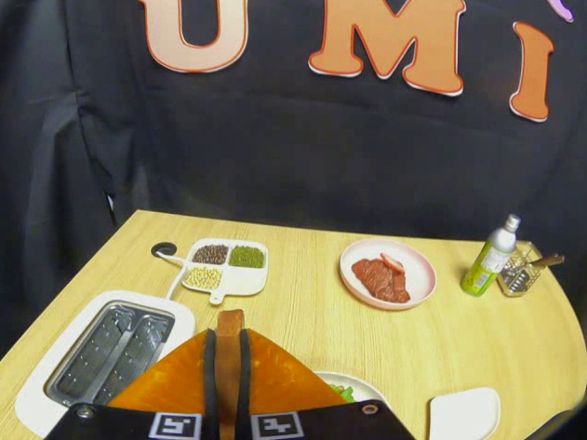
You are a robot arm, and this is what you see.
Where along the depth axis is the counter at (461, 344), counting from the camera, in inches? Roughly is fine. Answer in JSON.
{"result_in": 17}
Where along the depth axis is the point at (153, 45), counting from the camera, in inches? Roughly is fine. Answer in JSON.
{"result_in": 24}
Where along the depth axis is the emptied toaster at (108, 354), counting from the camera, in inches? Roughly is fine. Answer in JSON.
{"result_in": 9}
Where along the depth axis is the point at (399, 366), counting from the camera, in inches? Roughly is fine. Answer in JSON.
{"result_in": 16}
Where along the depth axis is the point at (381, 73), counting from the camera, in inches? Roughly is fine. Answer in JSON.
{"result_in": 23}
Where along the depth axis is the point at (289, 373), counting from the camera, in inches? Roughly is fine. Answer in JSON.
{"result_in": 4}
